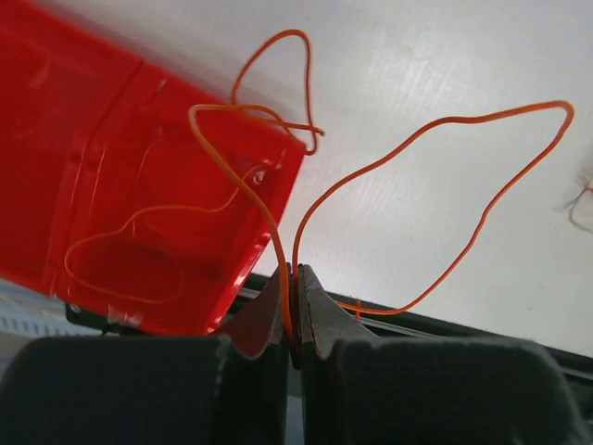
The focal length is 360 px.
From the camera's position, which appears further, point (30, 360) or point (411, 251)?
point (411, 251)

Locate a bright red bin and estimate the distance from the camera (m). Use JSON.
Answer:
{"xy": [111, 139], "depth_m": 0.214}

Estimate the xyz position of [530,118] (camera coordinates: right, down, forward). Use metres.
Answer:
(0.170, -0.081, 0.264)

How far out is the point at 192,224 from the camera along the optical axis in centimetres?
31.5

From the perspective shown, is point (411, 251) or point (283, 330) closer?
point (283, 330)

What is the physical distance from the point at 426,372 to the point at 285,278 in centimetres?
9.1

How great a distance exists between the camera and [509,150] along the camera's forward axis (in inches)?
10.94

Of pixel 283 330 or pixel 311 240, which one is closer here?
pixel 283 330

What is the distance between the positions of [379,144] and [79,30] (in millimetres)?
213

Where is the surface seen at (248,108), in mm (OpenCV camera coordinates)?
(-36, -87, 264)

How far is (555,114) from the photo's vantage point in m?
0.262

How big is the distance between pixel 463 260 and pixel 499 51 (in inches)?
6.87

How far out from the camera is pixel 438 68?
250 mm

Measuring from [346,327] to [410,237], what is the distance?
0.841 feet

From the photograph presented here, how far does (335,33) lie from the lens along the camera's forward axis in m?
0.243

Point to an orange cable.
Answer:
[445, 120]

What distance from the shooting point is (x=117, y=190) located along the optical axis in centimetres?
25.7

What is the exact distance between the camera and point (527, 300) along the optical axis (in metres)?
0.353

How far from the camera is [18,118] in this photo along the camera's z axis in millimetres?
277

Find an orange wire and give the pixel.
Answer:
[500, 113]

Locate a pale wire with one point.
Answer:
(584,194)
